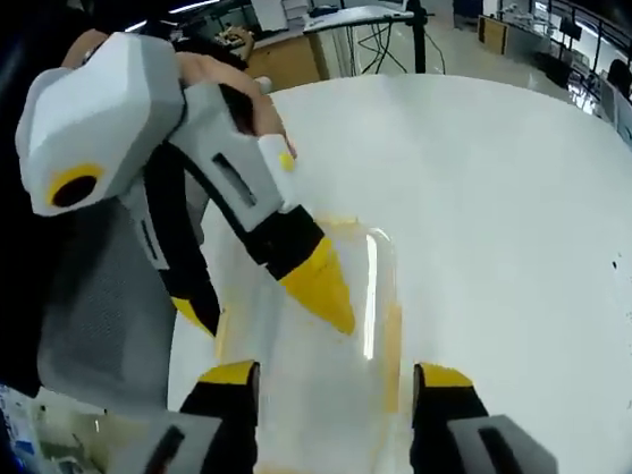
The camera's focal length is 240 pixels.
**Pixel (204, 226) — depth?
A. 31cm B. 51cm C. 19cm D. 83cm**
A

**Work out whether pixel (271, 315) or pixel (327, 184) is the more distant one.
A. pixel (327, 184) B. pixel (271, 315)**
A

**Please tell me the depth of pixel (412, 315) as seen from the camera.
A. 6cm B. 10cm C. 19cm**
C

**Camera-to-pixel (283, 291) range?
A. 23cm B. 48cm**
A

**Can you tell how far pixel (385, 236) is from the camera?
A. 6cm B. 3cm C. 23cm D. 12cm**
C

